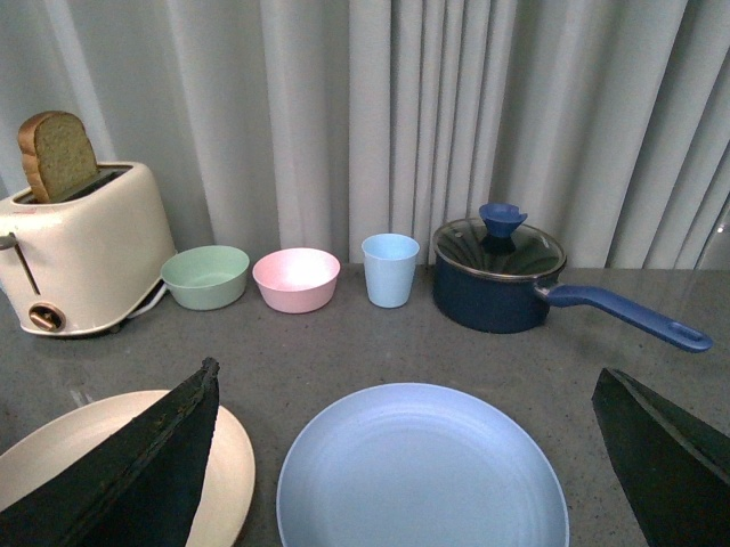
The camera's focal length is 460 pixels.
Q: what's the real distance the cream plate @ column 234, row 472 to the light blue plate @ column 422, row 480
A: 158 mm
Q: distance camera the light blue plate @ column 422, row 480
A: 385 mm
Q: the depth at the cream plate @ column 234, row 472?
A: 374 mm
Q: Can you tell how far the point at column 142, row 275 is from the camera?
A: 602 mm
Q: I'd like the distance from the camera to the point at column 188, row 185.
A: 706 mm
